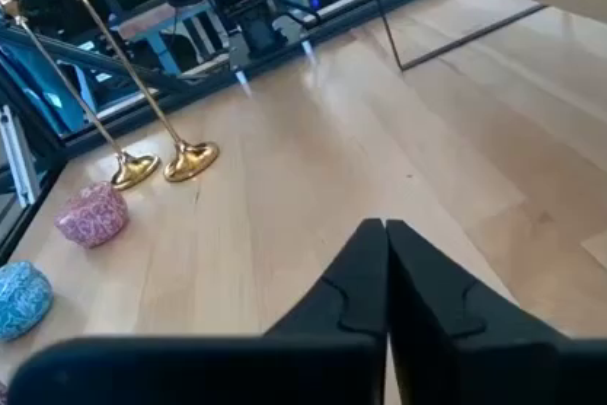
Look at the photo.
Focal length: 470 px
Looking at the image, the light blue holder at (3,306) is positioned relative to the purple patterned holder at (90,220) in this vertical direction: down.
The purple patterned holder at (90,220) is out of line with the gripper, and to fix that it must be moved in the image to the right.
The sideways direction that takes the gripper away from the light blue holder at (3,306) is right.
